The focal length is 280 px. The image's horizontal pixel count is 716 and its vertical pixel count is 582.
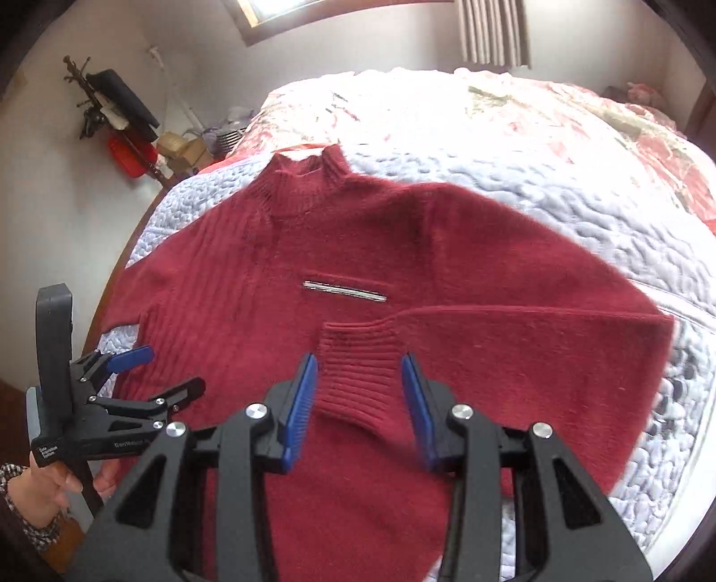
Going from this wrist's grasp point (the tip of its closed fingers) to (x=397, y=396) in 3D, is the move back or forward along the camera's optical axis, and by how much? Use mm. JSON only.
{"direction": "forward", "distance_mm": 71}

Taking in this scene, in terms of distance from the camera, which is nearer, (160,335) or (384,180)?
(384,180)

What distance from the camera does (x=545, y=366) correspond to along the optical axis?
16.1 cm

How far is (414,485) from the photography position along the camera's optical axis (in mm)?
167

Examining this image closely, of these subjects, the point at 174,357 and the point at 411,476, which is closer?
the point at 411,476

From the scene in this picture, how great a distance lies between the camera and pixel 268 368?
0.252 metres

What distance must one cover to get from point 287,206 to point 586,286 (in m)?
0.309

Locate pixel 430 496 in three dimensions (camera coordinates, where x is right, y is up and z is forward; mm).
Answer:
(52, -150, 159)

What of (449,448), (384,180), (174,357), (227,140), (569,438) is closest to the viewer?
(449,448)

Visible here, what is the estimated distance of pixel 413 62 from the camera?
1129 millimetres

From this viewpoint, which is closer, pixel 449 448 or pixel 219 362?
pixel 449 448

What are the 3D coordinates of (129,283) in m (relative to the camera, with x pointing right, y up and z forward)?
(-0.480, 0.023, 0.424)

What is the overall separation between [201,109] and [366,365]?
2.732m

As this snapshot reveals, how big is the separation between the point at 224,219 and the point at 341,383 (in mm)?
291

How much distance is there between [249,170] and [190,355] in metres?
0.310

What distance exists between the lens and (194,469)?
0.194ft

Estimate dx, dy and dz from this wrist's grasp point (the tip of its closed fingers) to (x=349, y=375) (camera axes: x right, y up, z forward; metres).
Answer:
(-0.010, -0.031, 0.092)

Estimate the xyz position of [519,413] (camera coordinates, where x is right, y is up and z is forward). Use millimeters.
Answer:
(114, -85, 159)

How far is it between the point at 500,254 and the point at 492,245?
0.034 ft

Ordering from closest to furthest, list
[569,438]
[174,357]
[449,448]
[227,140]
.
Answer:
[449,448]
[569,438]
[174,357]
[227,140]

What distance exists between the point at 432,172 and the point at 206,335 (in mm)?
313

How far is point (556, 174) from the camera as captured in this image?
7.42 inches

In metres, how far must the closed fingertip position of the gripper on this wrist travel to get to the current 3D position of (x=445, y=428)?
0.061

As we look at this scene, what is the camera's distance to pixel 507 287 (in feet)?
0.616

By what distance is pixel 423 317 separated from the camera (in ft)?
0.699

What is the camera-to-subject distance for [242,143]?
0.944 m

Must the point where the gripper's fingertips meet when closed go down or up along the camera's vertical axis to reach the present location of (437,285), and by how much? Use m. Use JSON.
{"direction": "up", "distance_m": 0.043}
